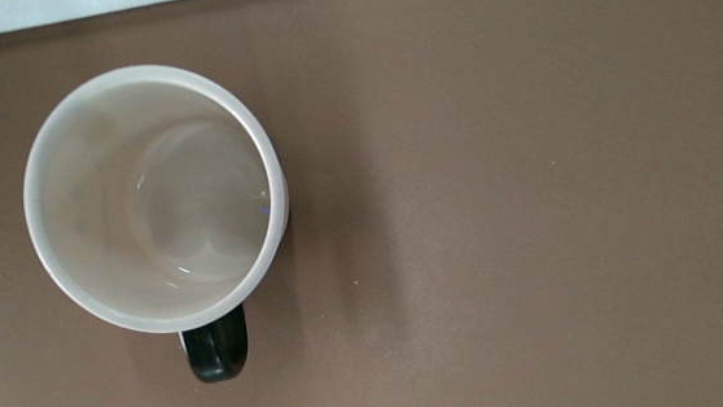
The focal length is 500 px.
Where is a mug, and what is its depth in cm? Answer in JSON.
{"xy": [157, 191], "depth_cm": 26.5}
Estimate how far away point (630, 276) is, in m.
0.263
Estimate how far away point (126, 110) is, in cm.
21.1
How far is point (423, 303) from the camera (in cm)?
26.8
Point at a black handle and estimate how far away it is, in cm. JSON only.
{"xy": [218, 344], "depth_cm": 21.1}
